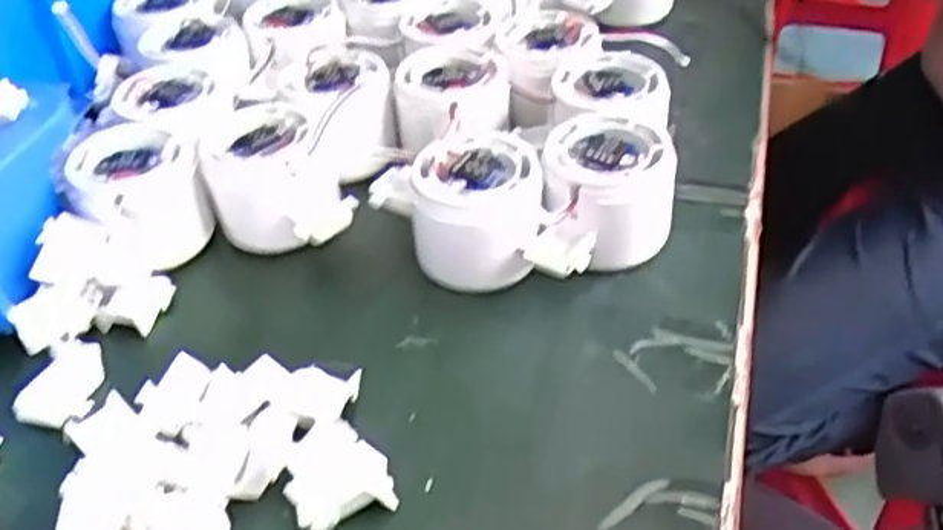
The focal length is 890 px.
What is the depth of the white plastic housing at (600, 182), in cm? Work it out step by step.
Endpoints: (608, 113), (608, 271)
True size ≈ 7.1 cm
Size in pixels = 271 - 113 = 158 px
Depth = focal length × true size / size in pixels = 890 × 7.1 / 158 = 40.0 cm
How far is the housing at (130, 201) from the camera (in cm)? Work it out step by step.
Endpoints: (64, 196), (208, 196)
True size ≈ 6.7 cm
Size in pixels = 208 - 64 = 144 px
Depth = focal length × true size / size in pixels = 890 × 6.7 / 144 = 41.4 cm
